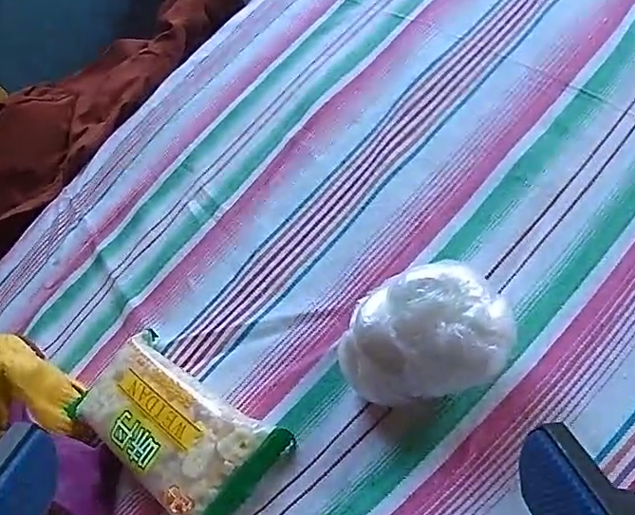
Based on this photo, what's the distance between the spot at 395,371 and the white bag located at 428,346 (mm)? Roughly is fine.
about 18 mm
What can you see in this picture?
A striped cloth, a snack packet with green ends, a white plastic bundle, some brown, yellow and purple fabric-like items at the left, and two blue gripper fingers.
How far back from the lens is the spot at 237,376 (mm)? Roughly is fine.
about 250 mm
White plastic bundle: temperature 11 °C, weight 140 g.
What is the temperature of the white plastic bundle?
11 °C
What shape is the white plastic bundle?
Roughly round and lumpy
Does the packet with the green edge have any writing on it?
Yes, it does.
